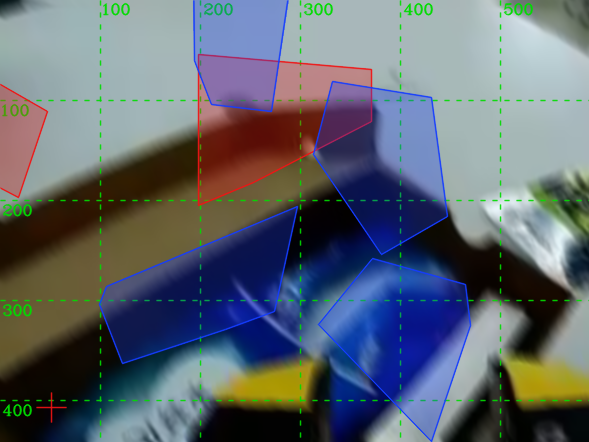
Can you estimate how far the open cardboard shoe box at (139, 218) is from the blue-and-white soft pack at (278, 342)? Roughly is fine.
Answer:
~157 millimetres
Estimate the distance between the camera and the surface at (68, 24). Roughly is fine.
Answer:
~679 millimetres
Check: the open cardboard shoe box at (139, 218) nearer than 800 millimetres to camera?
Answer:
yes
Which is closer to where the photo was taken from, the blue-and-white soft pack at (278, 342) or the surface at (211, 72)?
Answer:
the blue-and-white soft pack at (278, 342)
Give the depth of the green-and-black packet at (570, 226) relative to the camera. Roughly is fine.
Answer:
~356 millimetres
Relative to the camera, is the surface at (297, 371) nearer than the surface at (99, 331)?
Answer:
yes
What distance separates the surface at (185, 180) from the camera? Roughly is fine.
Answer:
~370 millimetres
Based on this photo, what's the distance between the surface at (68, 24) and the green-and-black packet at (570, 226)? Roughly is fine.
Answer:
~834 millimetres
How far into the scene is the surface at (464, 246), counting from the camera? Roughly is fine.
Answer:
~249 millimetres
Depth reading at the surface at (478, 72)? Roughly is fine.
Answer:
~581 millimetres
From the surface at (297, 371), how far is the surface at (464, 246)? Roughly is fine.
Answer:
~177 millimetres
